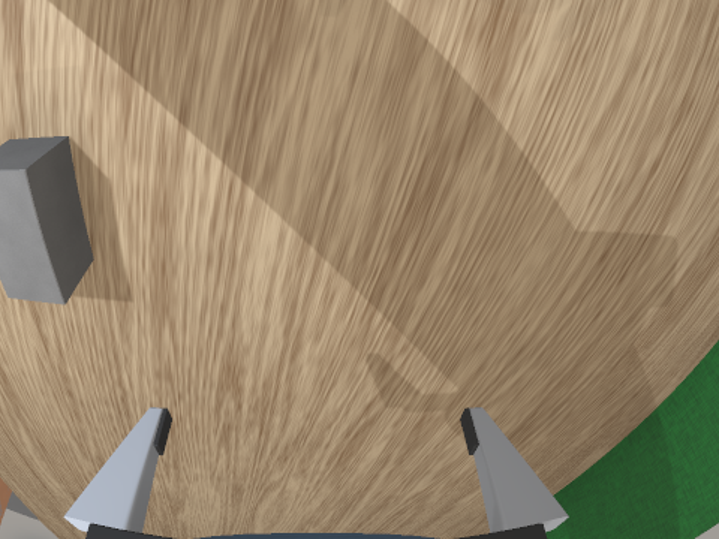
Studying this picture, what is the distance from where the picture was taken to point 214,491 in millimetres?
420

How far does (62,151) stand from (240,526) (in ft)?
1.779

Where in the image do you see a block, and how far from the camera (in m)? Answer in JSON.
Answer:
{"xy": [32, 217], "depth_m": 0.150}

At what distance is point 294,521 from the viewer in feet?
1.611

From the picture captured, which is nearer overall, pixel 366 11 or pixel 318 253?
pixel 366 11

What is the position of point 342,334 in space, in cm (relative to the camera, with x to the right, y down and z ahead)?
(-1.1, 4.3, 27.2)

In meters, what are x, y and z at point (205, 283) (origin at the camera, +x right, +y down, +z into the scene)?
(-0.091, 0.009, 0.237)

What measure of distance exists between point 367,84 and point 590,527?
61.1cm

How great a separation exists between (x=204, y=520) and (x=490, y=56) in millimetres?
614

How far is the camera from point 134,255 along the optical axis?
8.62 inches

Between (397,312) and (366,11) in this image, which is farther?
(397,312)

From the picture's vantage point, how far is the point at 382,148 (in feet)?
0.649

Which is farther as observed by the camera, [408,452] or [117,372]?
[408,452]

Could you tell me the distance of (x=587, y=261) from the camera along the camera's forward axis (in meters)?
0.255

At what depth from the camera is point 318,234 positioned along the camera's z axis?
224mm

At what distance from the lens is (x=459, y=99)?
0.186 meters

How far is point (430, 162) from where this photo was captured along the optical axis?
0.205 meters

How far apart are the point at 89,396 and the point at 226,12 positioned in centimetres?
32.1
